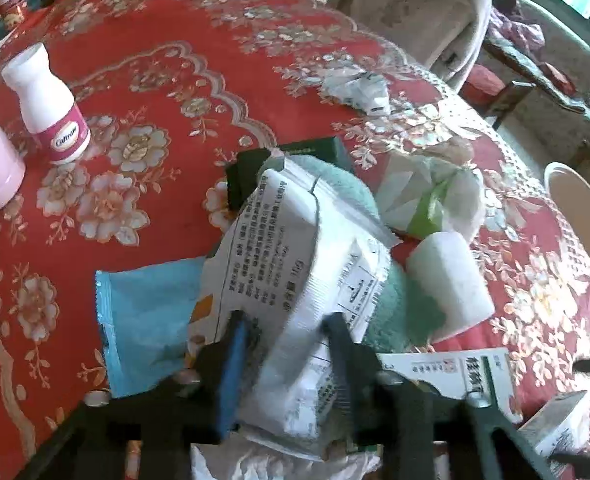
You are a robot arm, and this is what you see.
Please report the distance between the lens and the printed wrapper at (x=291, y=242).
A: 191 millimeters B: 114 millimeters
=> B
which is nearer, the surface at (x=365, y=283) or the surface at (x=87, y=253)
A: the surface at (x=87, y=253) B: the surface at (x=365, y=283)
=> B
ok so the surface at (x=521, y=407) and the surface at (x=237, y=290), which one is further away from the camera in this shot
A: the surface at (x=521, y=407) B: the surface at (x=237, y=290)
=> A
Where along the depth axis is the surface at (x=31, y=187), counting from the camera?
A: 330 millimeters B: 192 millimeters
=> B
